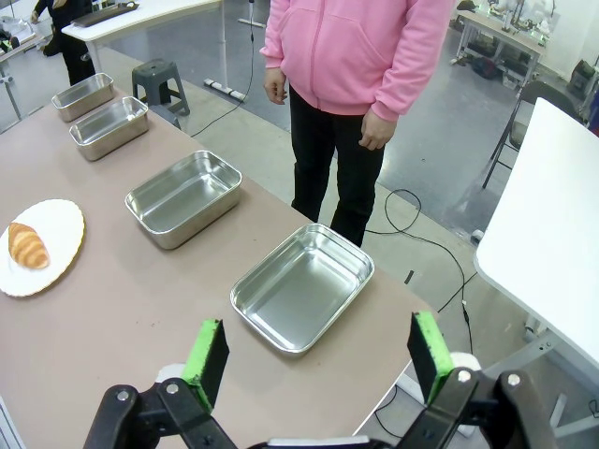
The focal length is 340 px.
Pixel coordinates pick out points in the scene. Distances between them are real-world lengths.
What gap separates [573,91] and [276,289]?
16.997 feet

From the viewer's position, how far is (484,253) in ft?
1.861

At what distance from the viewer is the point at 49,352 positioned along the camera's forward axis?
0.388m

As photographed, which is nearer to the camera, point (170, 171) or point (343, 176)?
point (170, 171)

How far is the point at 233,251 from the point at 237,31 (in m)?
3.957

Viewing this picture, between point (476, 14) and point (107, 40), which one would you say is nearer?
point (107, 40)

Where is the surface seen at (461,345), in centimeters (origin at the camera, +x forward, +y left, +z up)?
(135.0, -73.3, -51.7)

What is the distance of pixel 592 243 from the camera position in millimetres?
607

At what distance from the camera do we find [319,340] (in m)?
0.448

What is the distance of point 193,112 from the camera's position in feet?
7.738

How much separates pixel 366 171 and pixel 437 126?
1733 millimetres

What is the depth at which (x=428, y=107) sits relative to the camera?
2.642 m

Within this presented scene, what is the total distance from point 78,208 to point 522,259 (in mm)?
868

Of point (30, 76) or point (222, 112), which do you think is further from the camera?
point (30, 76)

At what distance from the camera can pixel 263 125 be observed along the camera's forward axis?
230.0 cm

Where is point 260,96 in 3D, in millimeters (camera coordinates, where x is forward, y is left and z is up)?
(2539, 314, 1077)

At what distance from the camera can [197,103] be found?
8.027ft

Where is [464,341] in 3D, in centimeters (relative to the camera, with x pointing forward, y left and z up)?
(135.8, -75.1, -50.3)

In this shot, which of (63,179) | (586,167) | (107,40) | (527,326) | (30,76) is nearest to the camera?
(63,179)

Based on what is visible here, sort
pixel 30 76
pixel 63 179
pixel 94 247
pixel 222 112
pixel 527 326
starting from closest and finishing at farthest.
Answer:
pixel 94 247, pixel 63 179, pixel 527 326, pixel 222 112, pixel 30 76

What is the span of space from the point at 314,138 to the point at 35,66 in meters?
4.423

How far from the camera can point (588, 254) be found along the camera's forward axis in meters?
0.585

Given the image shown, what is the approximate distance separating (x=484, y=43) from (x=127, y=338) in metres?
4.887
